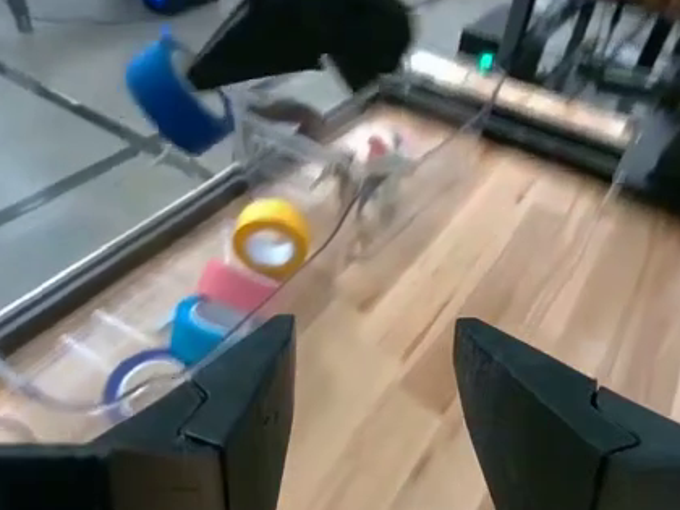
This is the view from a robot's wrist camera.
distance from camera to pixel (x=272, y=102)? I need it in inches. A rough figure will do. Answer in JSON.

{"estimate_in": 23}

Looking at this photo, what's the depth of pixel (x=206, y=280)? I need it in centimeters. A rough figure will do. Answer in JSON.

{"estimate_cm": 37}

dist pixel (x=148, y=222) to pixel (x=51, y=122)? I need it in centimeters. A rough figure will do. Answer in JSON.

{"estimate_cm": 237}

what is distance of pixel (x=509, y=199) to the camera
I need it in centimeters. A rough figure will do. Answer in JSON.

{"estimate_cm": 56}

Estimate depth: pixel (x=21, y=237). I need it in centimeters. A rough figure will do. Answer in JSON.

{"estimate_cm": 185}

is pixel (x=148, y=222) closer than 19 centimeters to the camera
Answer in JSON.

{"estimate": false}

